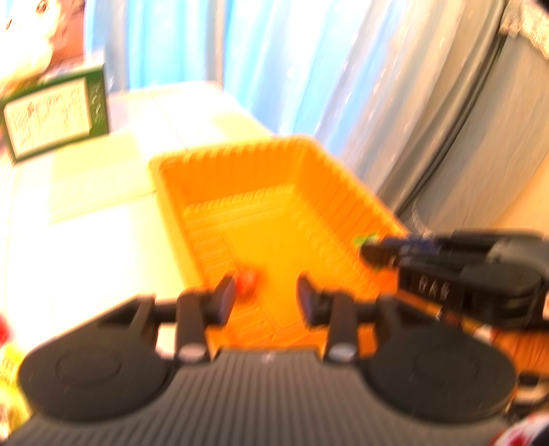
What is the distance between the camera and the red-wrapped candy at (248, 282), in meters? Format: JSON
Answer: {"answer_m": 0.232}
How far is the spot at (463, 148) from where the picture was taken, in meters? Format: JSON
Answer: {"answer_m": 0.790}
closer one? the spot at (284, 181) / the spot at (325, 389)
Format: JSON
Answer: {"answer": "spot at (325, 389)"}
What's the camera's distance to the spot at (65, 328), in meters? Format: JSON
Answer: {"answer_m": 0.165}
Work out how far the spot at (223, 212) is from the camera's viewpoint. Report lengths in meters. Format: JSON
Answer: {"answer_m": 0.303}
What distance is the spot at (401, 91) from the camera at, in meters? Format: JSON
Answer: {"answer_m": 0.777}
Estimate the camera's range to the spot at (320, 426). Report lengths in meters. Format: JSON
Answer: {"answer_m": 0.037}
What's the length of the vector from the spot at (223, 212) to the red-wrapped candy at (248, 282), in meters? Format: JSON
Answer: {"answer_m": 0.103}
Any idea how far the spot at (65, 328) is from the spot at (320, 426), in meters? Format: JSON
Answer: {"answer_m": 0.243}
